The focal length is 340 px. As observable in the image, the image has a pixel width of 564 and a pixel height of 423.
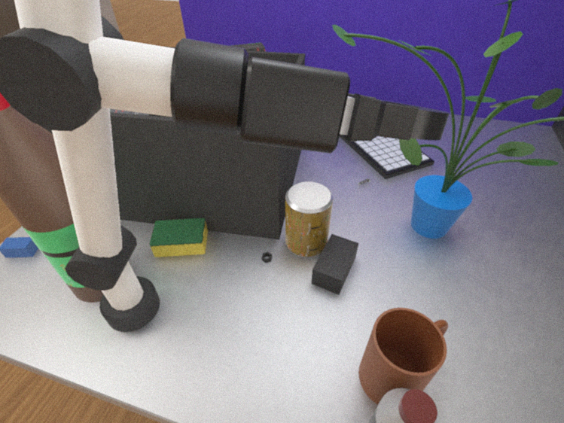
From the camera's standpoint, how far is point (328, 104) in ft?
0.642

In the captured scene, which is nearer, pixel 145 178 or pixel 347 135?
pixel 347 135

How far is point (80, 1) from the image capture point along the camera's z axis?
196mm

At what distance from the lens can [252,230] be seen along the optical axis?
1.969 ft

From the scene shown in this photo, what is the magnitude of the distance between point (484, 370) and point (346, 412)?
0.191 metres

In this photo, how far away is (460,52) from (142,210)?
0.829 m

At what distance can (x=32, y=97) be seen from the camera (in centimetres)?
20.6

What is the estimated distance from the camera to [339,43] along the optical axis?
911mm

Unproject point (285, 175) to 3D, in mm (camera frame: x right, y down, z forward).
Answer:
(5, -61, 580)

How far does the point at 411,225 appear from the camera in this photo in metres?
0.626

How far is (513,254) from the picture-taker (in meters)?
0.577

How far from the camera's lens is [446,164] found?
0.522 m

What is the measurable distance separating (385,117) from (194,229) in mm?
429

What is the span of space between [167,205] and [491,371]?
1.780ft

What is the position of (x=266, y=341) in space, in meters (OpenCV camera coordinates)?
(-0.022, 0.180, 0.466)

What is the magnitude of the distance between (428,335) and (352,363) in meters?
0.111

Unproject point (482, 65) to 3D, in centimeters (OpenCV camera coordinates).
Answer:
(49.7, -36.2, 84.6)

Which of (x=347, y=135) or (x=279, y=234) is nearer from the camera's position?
(x=347, y=135)

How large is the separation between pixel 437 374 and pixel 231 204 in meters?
0.383

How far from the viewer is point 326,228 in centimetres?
54.1
